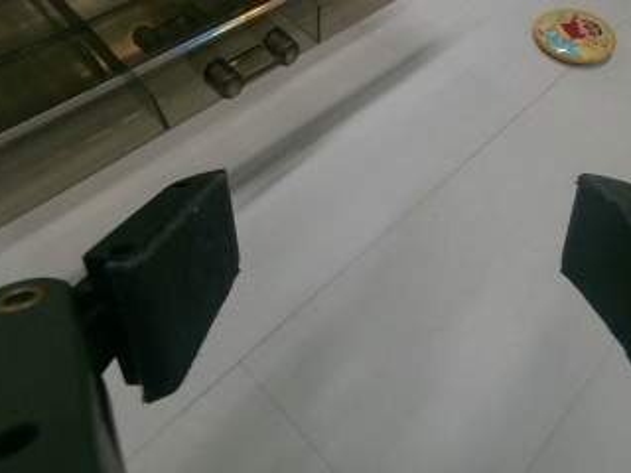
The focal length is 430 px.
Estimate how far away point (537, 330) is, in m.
0.159
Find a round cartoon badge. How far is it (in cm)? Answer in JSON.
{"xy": [574, 34], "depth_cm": 23.2}
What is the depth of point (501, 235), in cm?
17.7
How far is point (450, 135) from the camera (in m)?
0.201
